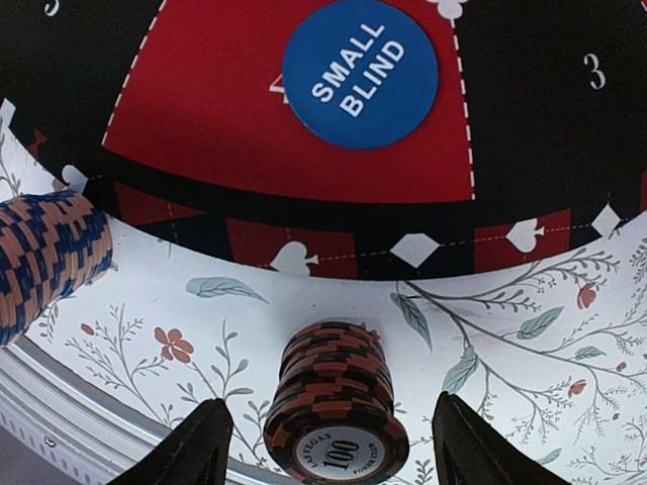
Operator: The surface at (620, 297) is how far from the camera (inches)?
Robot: Close to 4.7 in.
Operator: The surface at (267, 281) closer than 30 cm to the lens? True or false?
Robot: True.
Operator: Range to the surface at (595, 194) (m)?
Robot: Close to 0.105 m.
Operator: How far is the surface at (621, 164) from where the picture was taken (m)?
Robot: About 0.101 m from the camera.
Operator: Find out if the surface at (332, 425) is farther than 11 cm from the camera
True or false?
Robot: False.
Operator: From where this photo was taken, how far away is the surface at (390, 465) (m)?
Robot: It's roughly 0.086 m from the lens.
